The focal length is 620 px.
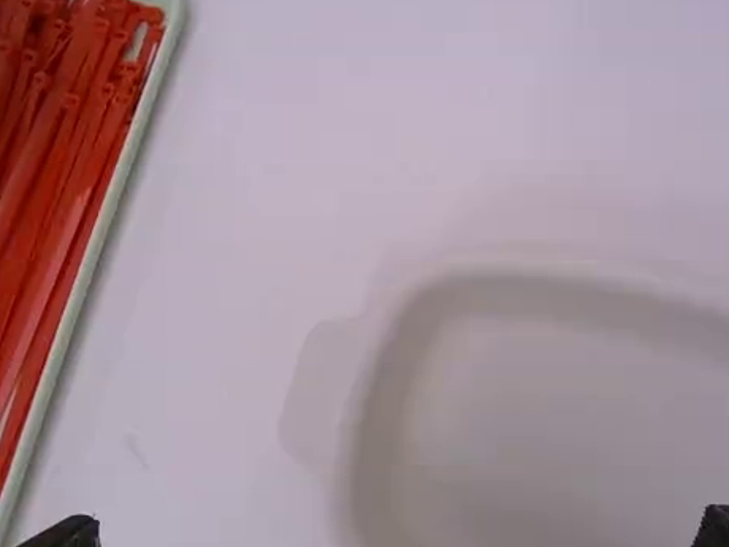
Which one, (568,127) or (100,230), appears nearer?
(568,127)

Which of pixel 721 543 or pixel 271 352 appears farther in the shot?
pixel 271 352

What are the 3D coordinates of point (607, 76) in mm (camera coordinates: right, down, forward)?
(116, -93, 295)

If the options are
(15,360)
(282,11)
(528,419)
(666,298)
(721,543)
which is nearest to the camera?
(721,543)

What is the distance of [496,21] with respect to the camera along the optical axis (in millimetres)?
316

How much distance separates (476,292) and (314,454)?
0.10 metres

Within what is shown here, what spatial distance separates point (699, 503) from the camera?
232 millimetres

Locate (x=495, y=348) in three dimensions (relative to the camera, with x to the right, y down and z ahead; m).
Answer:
(0.057, 0.033, 0.267)

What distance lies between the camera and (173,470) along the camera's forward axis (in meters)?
0.29

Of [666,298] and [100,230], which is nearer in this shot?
[666,298]

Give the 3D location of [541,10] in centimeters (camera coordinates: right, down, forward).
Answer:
(8.8, -13.0, 31.3)

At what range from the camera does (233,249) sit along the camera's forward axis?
31.1 centimetres

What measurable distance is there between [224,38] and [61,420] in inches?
8.46

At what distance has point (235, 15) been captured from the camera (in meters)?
0.35

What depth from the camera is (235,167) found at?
0.32m

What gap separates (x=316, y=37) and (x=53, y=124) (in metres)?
0.15

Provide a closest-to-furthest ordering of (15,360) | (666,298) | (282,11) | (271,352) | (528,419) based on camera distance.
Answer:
(666,298), (528,419), (271,352), (15,360), (282,11)

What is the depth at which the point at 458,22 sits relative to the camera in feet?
1.05

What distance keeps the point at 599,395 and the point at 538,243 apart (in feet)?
0.24

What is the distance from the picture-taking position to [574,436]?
0.25 meters

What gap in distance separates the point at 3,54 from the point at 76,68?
0.154 ft

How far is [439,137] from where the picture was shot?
305mm

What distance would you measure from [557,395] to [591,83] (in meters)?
0.15
